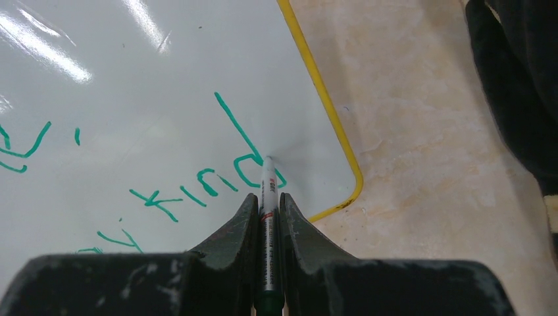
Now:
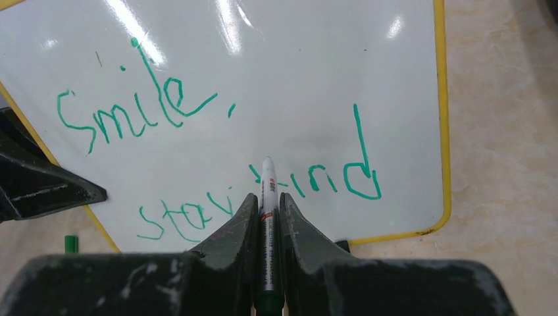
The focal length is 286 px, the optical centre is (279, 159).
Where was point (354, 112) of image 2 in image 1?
[219, 102]
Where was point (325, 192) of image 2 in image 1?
[225, 194]
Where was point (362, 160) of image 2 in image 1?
[250, 151]
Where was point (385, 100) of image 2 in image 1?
[248, 79]
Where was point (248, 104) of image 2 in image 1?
[93, 124]
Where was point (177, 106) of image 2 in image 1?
[8, 149]
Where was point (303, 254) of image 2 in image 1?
on the gripper
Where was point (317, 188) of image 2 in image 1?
[215, 193]
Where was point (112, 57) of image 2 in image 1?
out of view
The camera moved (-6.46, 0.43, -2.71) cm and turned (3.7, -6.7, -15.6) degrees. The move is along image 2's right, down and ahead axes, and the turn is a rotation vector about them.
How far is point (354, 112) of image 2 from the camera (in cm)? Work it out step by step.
Same point in image 1: (219, 102)
Lens distortion: small
Without the rotation = (219, 102) rotated by (-3.7, 6.7, 15.6) degrees = (268, 112)
Shift in x = 268 - 354 = -86 px
Pixels from centre = 268 - 279 = -11 px
Depth = (focal length · move right - pixels from centre · move ahead) / shift = (286 · (-6.46) - (-11) · (-2.71)) / (-86) = (-1847.56 - 29.81) / (-86) = -1877.37 / (-86) = 21.8 cm
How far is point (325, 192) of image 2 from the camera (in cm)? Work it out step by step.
Same point in image 1: (225, 194)
Lens distortion: small
Without the rotation = (225, 194) rotated by (-3.7, 6.7, 15.6) degrees = (249, 201)
Shift in x = 249 - 325 = -76 px
Pixels from centre = 249 - 279 = -30 px
Depth = (focal length · move right - pixels from centre · move ahead) / shift = (286 · (-6.46) - (-30) · (-2.71)) / (-76) = (-1847.56 - 81.3) / (-76) = -1928.86 / (-76) = 25.4 cm
